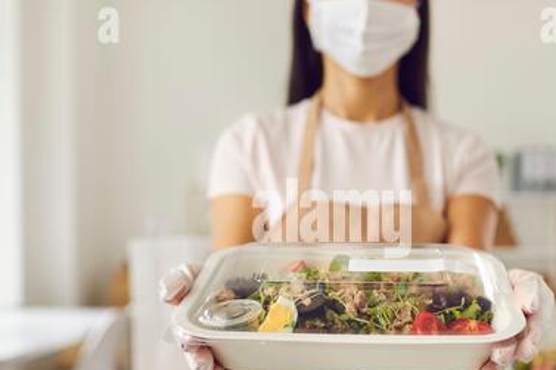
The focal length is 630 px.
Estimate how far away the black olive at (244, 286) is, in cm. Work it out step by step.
Edges: (225, 286), (259, 287)
Real size ≈ 2.3 cm
Apparent size = √((259 - 225)² + (287 - 286)²) = 34 px
Depth = focal length · real size / apparent size = 630 · 2.3 / 34 = 42.6 cm
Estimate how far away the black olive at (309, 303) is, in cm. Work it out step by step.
Edges: (295, 301), (326, 301)
Real size ≈ 2.0 cm
Apparent size = 326 - 295 = 31 px
Depth = focal length · real size / apparent size = 630 · 2.0 / 31 = 40.6 cm
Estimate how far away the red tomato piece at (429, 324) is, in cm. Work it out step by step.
Edges: (410, 328), (445, 328)
Real size ≈ 2.2 cm
Apparent size = 445 - 410 = 35 px
Depth = focal length · real size / apparent size = 630 · 2.2 / 35 = 39.6 cm
